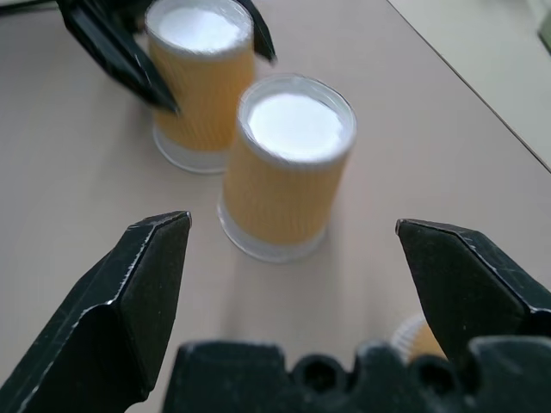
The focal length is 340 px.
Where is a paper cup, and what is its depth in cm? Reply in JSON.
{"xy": [295, 137], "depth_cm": 15.4}
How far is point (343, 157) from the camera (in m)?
0.158
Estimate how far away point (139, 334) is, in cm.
6.2
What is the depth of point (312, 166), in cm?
15.1
